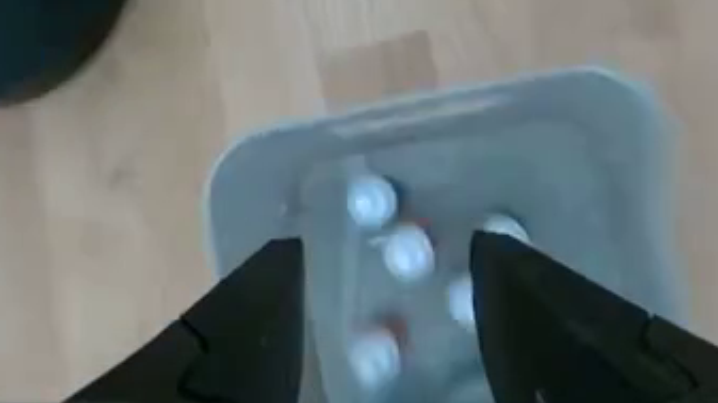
**Question:** Does the TCP fall short of the tray at (612,146) after 30 centimeters along its heading? Reply YES or NO.
**Answer:** NO

**Question:** The tray at (612,146) on the left side of the tool? Reply YES or NO.
**Answer:** NO

